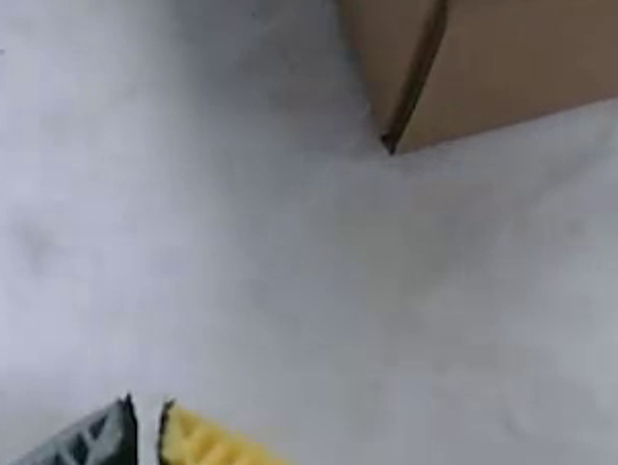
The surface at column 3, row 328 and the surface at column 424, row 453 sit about 8 cm from each other.
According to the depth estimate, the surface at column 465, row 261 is 17 cm from the camera.
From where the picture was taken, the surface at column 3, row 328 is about 17 cm away.
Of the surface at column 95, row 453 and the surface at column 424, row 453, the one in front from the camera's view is the surface at column 95, row 453.
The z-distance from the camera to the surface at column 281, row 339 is 17 cm.
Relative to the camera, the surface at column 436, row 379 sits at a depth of 17 cm.
